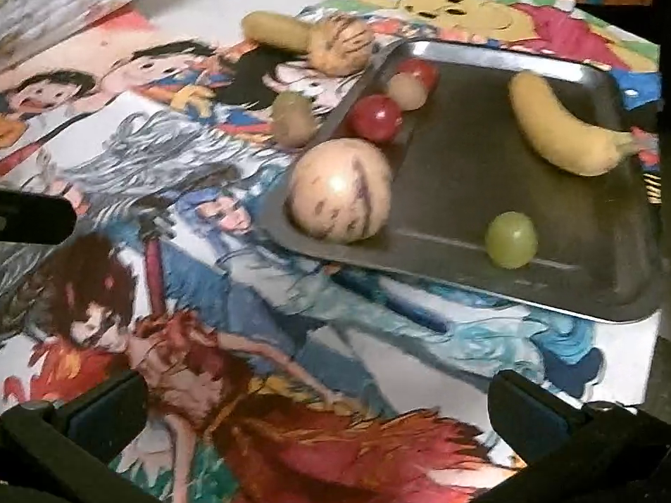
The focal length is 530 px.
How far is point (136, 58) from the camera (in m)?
0.45
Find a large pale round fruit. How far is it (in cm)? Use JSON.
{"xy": [341, 189], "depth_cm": 23.7}
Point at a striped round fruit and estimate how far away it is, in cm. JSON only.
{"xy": [341, 45], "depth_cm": 38.5}
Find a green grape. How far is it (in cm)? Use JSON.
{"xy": [511, 240], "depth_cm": 23.4}
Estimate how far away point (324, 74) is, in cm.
40.8
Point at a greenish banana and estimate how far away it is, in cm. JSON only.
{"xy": [274, 29], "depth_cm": 43.7}
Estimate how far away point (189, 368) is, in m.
0.20
